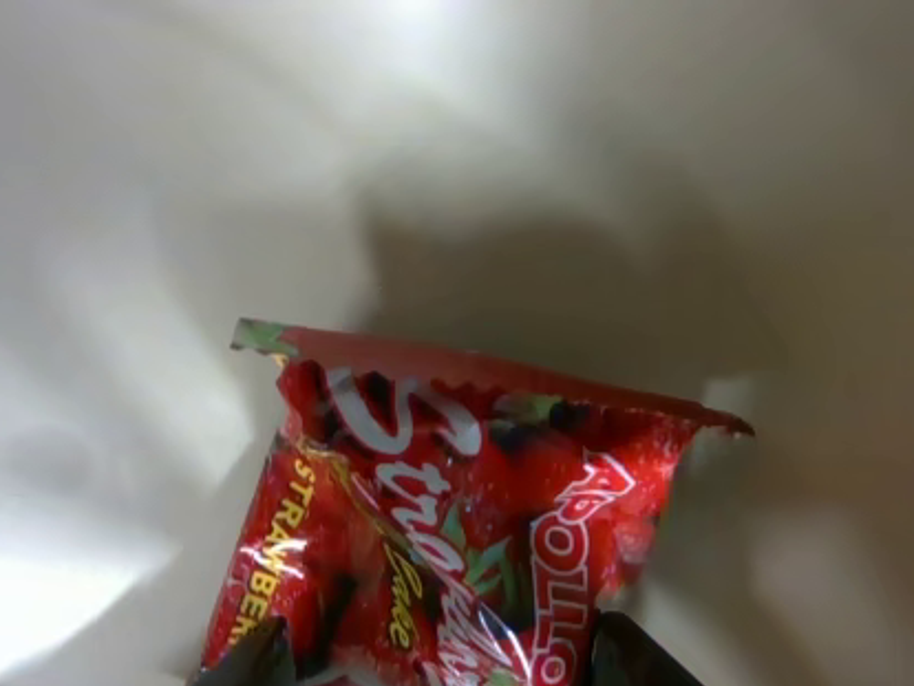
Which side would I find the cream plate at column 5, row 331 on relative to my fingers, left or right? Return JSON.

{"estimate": "left"}

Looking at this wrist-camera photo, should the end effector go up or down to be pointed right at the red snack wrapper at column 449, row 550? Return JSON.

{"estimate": "up"}

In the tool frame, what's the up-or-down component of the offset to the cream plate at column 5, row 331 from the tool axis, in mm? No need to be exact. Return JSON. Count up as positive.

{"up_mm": 40}

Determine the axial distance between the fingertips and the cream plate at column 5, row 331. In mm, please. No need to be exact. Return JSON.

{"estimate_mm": 14}

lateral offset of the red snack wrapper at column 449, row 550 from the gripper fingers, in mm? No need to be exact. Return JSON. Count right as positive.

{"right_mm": 1}

